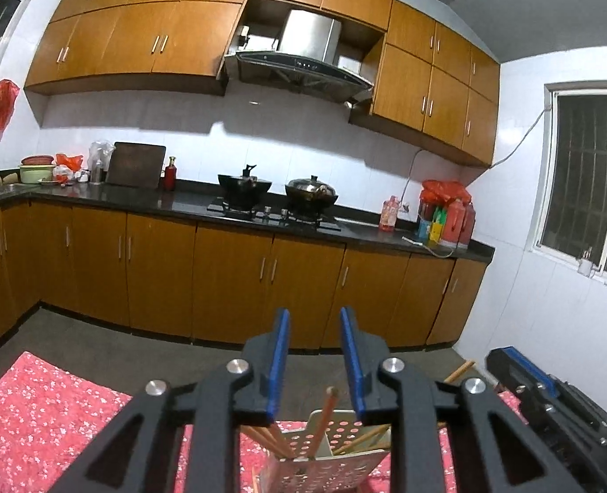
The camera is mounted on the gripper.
* **the surface at <507, 145> depth beyond the surface at <279, 347>:** 1.44m
* **larger camera distance the surface at <515, 165> or the surface at <204, 61>:** the surface at <515, 165>
* **the surface at <503, 273> camera range:** 1.53m
* **estimated depth of the surface at <81, 246>:** 1.10m
* **the surface at <413, 249> z distance from camera:** 1.49m
